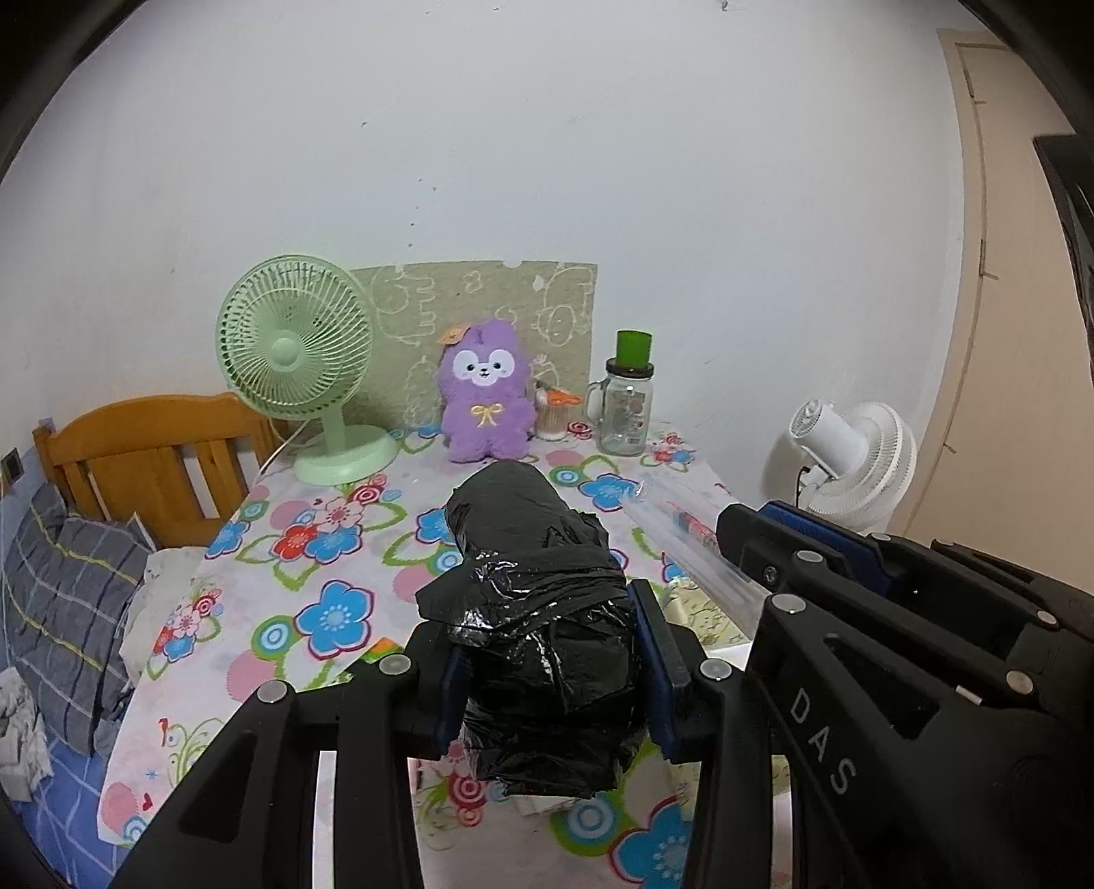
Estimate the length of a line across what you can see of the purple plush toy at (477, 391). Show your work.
True span ~ 12.5 cm
Opposite edges: (442, 394), (526, 387)
Span in pixels = sqrt((526 - 442)**2 + (394 - 387)**2) = 84 px
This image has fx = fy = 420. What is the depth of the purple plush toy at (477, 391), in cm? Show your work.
Depth = focal length * true span / span in pixels = 420 * 12.5 / 84 = 62.5 cm
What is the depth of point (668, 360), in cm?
72.1
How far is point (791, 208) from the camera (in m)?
0.584
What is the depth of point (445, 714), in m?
0.069
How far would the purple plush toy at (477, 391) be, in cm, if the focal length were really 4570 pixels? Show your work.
Depth = focal length * true span / span in pixels = 4570 * 12.5 / 84 = 680.1 cm
